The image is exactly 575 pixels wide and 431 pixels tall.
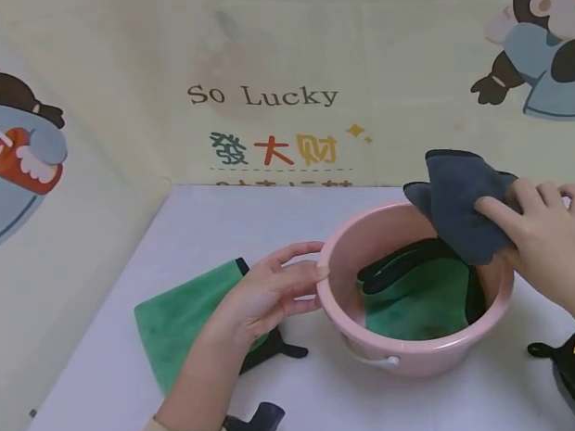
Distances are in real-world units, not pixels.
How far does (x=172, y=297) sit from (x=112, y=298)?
108mm

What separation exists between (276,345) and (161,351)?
0.131 metres

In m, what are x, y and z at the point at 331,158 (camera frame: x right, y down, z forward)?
(0.069, -0.102, 0.684)

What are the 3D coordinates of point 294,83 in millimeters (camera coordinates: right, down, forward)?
(9, -197, 579)

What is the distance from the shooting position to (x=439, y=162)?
13.49 inches

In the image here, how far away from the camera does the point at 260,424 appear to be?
421 mm

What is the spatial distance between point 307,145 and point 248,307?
0.345 m

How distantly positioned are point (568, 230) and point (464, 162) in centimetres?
10.4

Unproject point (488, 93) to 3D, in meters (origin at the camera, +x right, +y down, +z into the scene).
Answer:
(0.265, -0.183, 0.525)

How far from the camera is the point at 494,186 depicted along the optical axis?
0.346 metres

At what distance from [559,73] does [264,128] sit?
16.48 inches

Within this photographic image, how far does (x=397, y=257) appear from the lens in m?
0.517

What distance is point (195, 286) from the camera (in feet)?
2.027

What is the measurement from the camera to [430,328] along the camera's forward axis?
0.443m

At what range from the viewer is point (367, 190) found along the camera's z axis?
0.716 meters

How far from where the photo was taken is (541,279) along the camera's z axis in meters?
0.289

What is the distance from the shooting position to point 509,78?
499 mm
